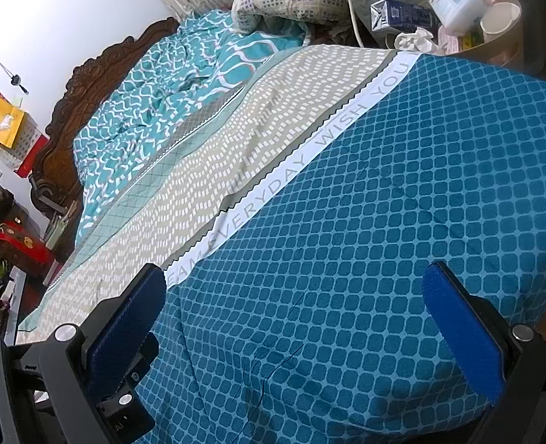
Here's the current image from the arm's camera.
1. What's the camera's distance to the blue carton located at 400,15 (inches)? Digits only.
13.6
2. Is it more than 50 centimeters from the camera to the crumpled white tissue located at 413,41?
No
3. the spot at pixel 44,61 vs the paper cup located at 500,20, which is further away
spot at pixel 44,61
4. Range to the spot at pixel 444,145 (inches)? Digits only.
8.6
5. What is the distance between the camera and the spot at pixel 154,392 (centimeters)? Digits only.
26.4
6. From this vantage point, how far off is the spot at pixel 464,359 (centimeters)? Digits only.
7.5
